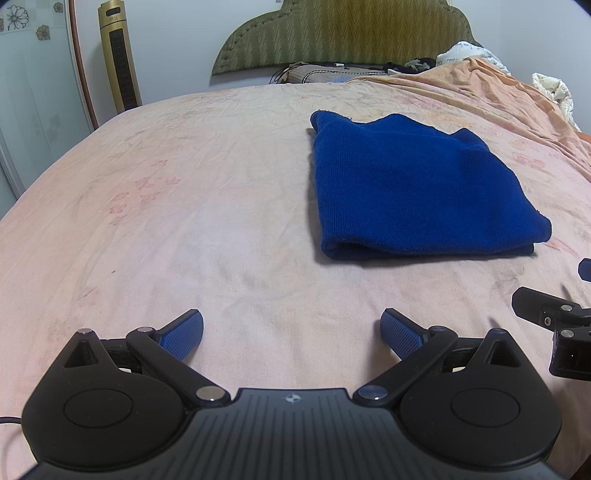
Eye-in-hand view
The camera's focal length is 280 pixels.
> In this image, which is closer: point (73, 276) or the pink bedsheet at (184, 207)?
point (73, 276)
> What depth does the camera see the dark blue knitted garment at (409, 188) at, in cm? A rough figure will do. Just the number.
21
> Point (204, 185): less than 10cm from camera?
No.
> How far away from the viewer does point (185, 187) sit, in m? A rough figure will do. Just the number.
0.28
